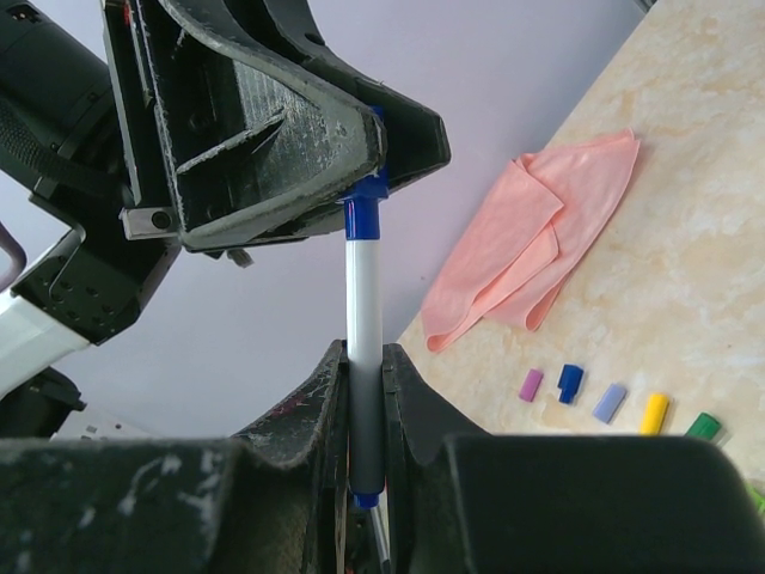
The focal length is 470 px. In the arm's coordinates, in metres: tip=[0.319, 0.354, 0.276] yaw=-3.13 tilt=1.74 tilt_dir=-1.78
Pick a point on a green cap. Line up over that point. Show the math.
Green cap: at (705, 427)
Going straight down, the gripper lands: below the picture
Gap right in the picture ≈ 0.025 m
Gap up in the picture ≈ 0.081 m
Picture right, in the arm's axes = (cos(yaw), sin(yaw)) = (cos(-3.13), sin(-3.13)) = (-1.000, -0.012)
Picture up, in the arm's axes = (-sin(yaw), cos(yaw)) = (0.012, -1.000)
Move = gap right × picture right + gap up × picture up = 0.025 × (-1.000, -0.012) + 0.081 × (0.012, -1.000) = (-0.024, -0.081) m
Goal = tip + move = (0.319, 0.354) + (-0.024, -0.081) = (0.295, 0.273) m
Length of the move = √((-0.024)² + (-0.081)²) = 0.084 m
Already lined up (within 0.02 m)? 0.084 ≥ 0.02, so no
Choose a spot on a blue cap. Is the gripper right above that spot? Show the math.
Blue cap: at (365, 501)
Going straight down, the gripper lands: below the picture
Gap right in the picture ≈ -0.010 m
Gap up in the picture ≈ -0.044 m, ignoring height (the point only appears above the landing spot because of the viewpoint)
Picture right, in the arm's axes = (cos(yaw), sin(yaw)) = (cos(-3.13), sin(-3.13)) = (-1.000, -0.012)
Picture up, in the arm's axes = (-sin(yaw), cos(yaw)) = (0.012, -1.000)
Move = gap right × picture right + gap up × picture up = -0.010 × (-1.000, -0.012) + (-0.044) × (0.012, -1.000) = (0.009, 0.044) m
Goal = tip + move = (0.319, 0.354) + (0.009, 0.044) = (0.328, 0.398) m
Length of the move = √(0.009² + 0.044²) = 0.045 m
Lined up (within 0.02 m)? 0.045 ≥ 0.02, so no
